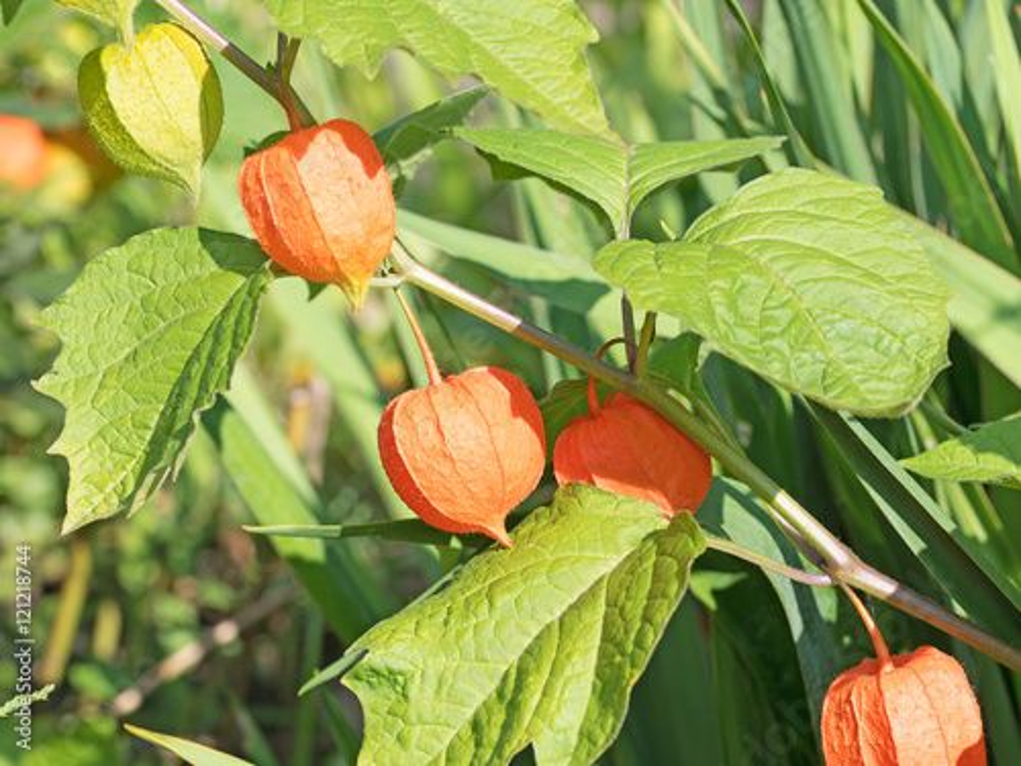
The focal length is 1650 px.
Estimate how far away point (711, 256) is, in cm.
47.9
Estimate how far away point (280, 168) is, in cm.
47.7
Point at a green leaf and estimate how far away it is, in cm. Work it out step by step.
Location: (803, 291)
Edges: (607, 246), (946, 336)
Apparent size = sqrt((946 - 607)^2 + (336 - 246)^2) = 351 px
True size ≈ 9.8 cm
Depth = focal length * true size / apparent size = 1650 * 9.8 / 351 = 46.1 cm
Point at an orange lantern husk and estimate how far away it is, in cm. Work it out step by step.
Location: (321, 205)
Edges: (286, 137), (364, 295)
Apparent size = sqrt((364 - 286)^2 + (295 - 137)^2) = 176 px
True size ≈ 5.1 cm
Depth = focal length * true size / apparent size = 1650 * 5.1 / 176 = 47.8 cm
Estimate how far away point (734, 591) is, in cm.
67.6
